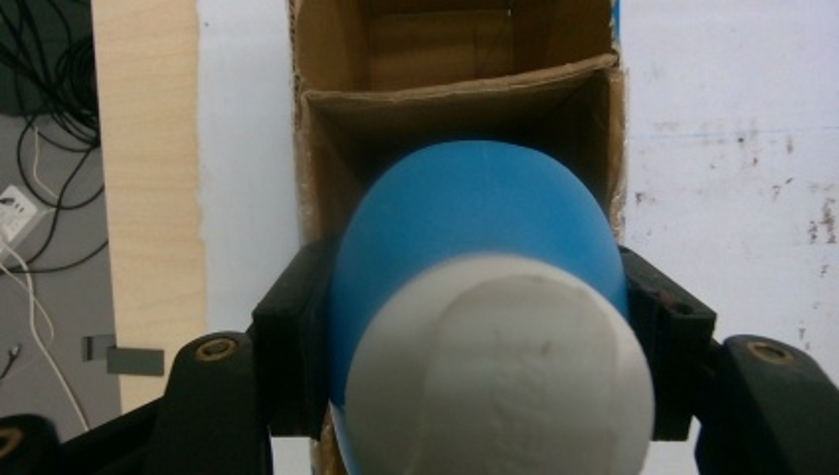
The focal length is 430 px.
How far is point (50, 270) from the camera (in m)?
1.029
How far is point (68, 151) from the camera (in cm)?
100.6
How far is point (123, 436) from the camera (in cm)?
6.2
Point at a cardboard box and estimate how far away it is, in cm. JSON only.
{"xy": [424, 74], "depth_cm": 28.9}
